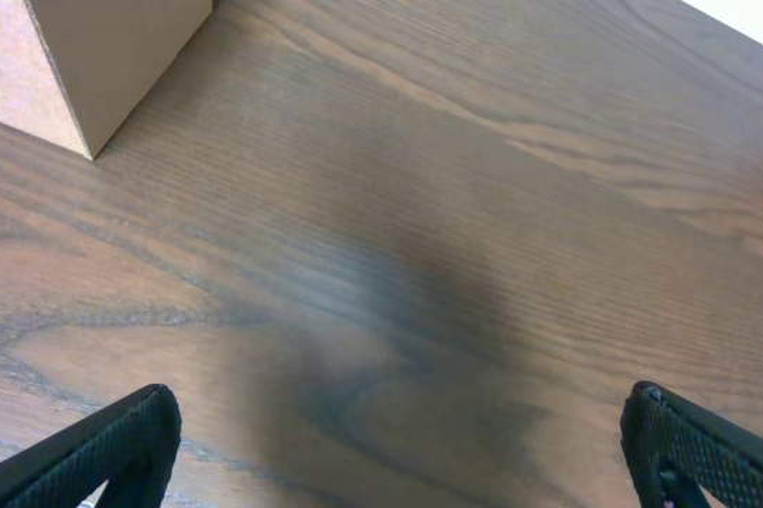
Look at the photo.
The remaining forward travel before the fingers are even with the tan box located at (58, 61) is 12.1 centimeters.
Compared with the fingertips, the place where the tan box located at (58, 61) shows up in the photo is higher.
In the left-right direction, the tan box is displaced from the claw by 13.4 centimeters left.
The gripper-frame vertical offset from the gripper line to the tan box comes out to 6.5 centimeters up.
